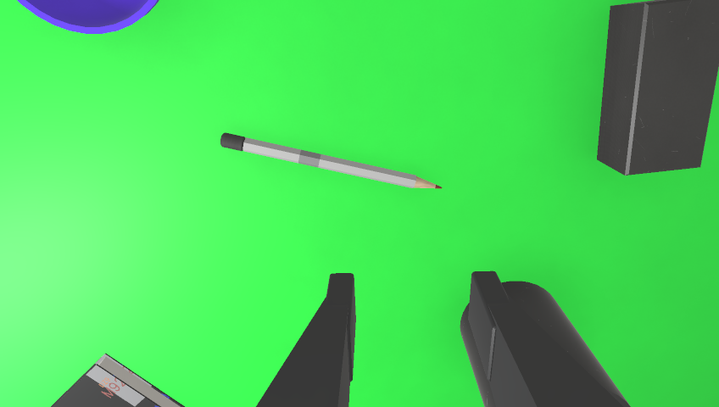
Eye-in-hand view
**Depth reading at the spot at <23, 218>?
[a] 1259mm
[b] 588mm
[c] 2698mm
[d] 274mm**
d

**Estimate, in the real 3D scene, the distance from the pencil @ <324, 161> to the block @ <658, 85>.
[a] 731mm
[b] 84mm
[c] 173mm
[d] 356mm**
c

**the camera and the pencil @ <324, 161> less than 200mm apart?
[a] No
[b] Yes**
a

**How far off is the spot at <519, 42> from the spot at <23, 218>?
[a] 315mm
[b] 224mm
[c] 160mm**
a

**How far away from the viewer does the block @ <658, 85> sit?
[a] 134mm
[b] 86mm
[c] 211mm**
c

